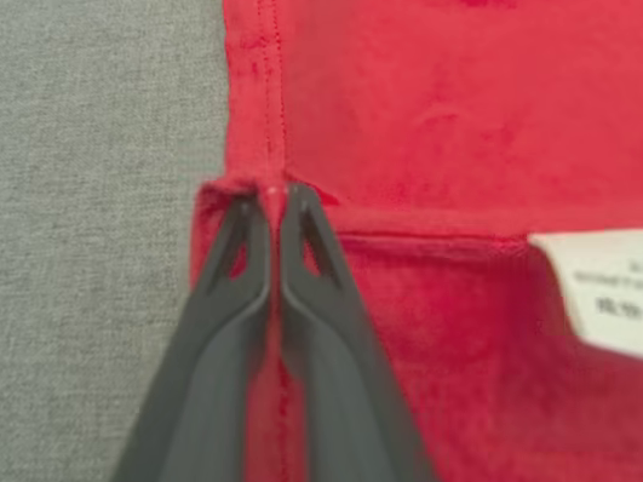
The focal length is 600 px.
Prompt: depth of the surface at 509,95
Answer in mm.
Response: 155 millimetres

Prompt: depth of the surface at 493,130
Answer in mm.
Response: 149 millimetres

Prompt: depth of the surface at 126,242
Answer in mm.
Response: 146 millimetres

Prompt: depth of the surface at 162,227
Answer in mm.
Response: 147 millimetres

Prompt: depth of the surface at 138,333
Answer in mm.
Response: 134 millimetres

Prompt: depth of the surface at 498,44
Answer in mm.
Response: 163 millimetres

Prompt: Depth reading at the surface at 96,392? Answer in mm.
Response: 128 millimetres

